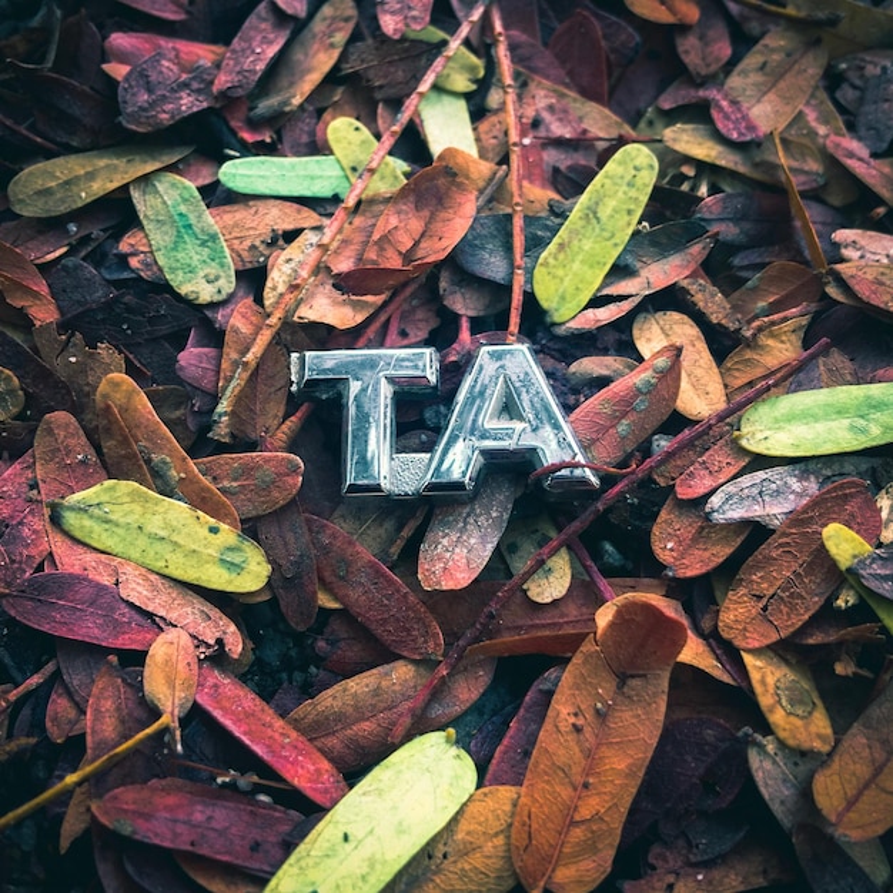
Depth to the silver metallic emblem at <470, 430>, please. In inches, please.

9.4 inches

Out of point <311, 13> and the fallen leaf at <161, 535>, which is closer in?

The fallen leaf at <161, 535>

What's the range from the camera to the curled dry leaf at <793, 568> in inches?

9.0 inches

